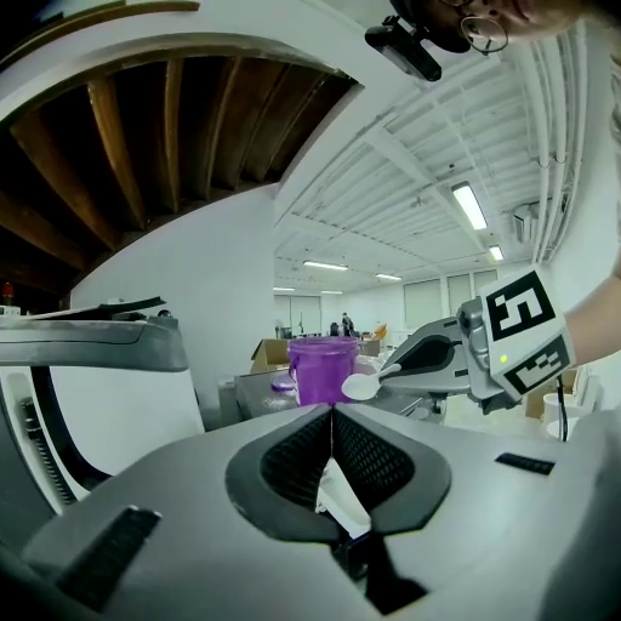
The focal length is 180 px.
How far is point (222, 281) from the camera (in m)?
1.449
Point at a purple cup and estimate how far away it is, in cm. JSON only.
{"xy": [322, 363], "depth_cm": 34.7}
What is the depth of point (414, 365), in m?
0.204
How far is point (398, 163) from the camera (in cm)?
130.5
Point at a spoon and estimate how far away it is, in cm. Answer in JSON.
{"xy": [359, 387], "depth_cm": 21.6}
